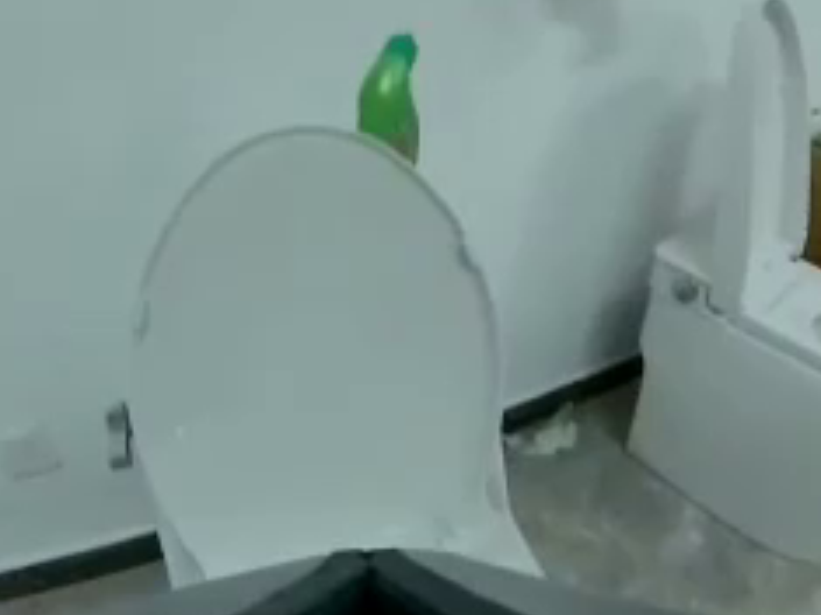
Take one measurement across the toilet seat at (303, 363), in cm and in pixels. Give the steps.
True span ≈ 34.3 cm
Endpoints: (131, 390), (497, 334)
Apparent span = sqrt((497 - 131)^2 + (390 - 334)^2) = 370 px
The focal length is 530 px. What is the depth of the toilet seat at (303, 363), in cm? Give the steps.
Depth = focal length * true span / apparent span = 530 * 34.3 / 370 = 49.1 cm
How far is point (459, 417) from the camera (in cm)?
52.9
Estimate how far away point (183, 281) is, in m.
0.417
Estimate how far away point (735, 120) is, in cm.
72.8
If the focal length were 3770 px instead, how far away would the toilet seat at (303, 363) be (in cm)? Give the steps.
Depth = focal length * true span / apparent span = 3770 * 34.3 / 370 = 349.5 cm
